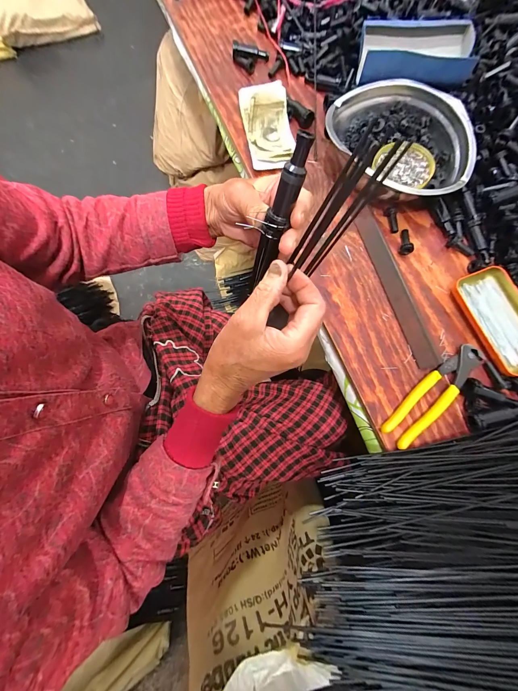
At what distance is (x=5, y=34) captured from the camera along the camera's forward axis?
1.659 m

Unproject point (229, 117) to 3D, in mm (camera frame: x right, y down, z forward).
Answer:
(-52, -397, 482)

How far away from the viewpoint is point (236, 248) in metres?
1.187

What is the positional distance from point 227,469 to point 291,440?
0.105 metres

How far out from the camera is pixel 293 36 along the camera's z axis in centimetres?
51.9

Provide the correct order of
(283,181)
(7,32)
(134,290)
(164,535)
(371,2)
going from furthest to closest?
(7,32), (134,290), (371,2), (164,535), (283,181)

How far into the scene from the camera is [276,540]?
0.674 metres

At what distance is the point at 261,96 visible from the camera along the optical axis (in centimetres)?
42.2

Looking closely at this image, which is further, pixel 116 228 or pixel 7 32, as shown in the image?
pixel 7 32

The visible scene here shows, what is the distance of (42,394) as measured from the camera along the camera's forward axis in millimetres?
204

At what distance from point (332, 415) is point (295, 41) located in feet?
2.258

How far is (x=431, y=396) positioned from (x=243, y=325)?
11.28 inches

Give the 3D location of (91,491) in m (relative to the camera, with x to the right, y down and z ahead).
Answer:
(-0.133, 0.115, 0.219)

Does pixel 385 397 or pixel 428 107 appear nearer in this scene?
pixel 385 397

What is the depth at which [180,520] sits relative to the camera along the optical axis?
0.260 meters

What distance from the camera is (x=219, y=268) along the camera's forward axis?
1.237 metres

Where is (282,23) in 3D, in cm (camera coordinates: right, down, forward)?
(4.4, -60.7, 52.1)

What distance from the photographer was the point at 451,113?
1.331 feet

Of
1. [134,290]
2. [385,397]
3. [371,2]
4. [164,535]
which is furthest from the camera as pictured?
[134,290]

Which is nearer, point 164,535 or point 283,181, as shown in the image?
point 283,181

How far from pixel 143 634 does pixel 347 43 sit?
1.555 meters

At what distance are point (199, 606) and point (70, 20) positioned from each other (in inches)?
121.76

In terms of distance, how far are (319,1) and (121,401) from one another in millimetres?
784
